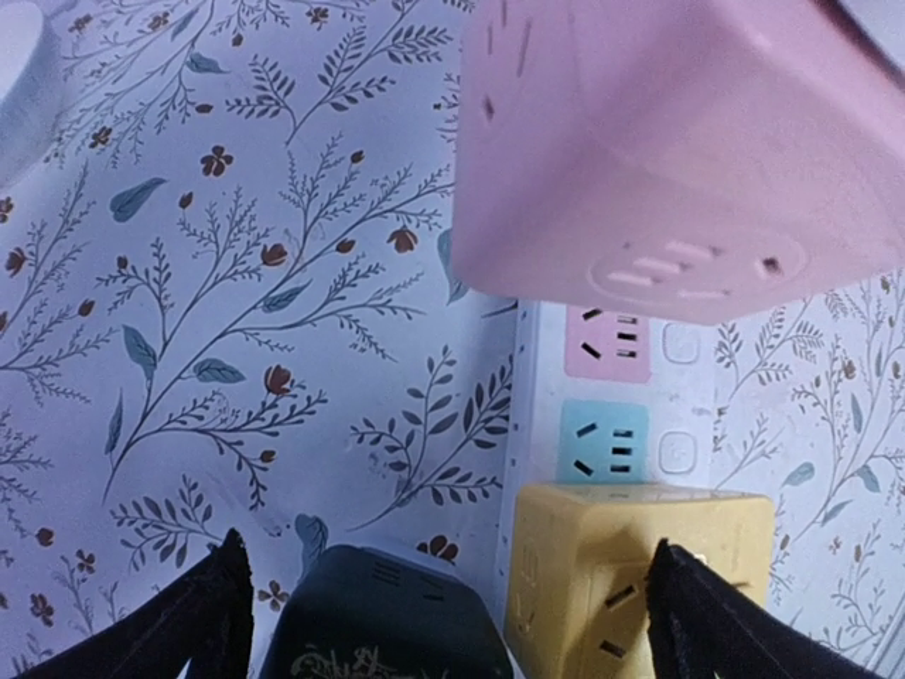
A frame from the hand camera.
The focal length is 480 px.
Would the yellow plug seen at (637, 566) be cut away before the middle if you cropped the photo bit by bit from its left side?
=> No
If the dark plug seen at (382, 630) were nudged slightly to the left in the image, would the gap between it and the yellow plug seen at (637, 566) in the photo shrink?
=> No
